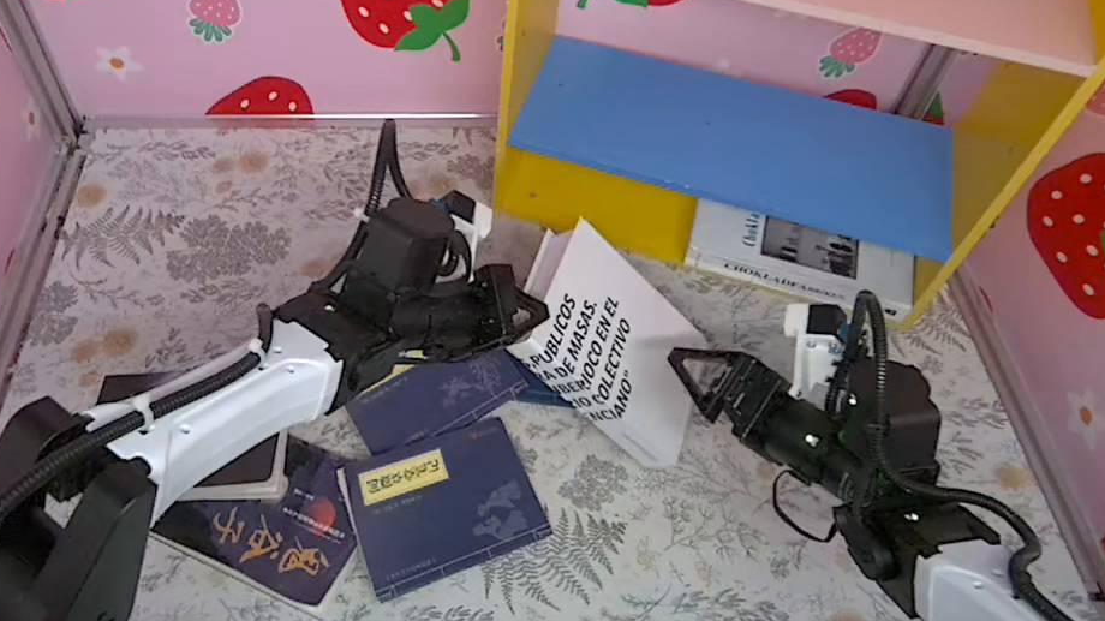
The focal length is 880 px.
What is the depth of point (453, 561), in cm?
84.8
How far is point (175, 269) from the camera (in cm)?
108.6
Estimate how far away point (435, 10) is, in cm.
114.9
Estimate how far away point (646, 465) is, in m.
0.91
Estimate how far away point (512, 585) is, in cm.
84.5
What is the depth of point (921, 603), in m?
0.61
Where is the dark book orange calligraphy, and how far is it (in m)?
(305, 541), 0.857 m
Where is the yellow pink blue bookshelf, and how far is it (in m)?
(614, 139), 1.038 m
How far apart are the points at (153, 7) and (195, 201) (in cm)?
25.5
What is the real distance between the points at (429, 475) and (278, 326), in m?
0.35
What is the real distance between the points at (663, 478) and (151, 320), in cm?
60.7
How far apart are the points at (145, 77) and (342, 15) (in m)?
0.30
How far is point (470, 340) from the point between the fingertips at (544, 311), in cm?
10.9
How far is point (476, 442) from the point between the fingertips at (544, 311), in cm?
18.6
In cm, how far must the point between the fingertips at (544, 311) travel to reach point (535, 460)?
19.2
